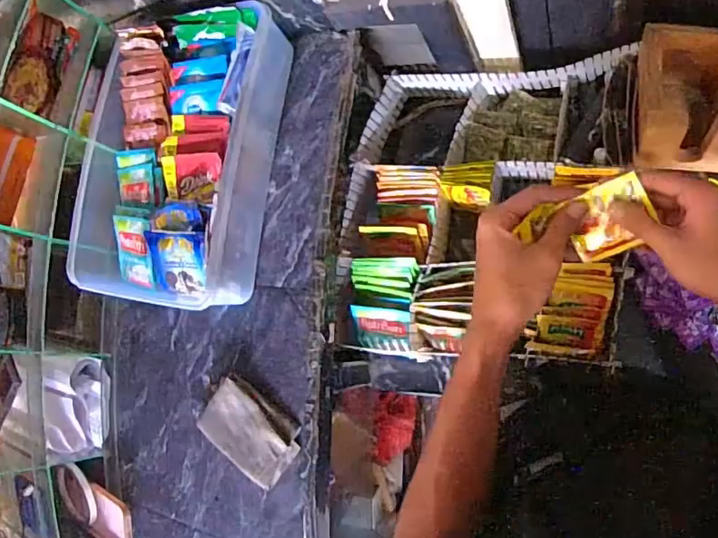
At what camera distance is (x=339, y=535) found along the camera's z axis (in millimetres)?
1208

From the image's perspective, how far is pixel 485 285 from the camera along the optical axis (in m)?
0.420

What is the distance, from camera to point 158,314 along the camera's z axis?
662 mm

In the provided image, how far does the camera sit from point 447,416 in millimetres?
421

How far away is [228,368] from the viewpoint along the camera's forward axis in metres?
0.611

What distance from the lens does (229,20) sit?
57.6 centimetres

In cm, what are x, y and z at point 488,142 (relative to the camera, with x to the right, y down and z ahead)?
(15.7, -15.7, 66.5)

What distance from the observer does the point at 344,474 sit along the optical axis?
4.010ft

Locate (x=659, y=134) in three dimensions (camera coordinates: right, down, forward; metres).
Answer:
(0.349, -0.161, 0.575)

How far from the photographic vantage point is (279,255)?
599 millimetres

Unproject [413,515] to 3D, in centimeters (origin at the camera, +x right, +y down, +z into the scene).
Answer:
(3.1, 19.4, 41.3)

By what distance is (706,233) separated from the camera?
0.349 m

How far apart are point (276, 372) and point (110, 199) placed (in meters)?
0.315
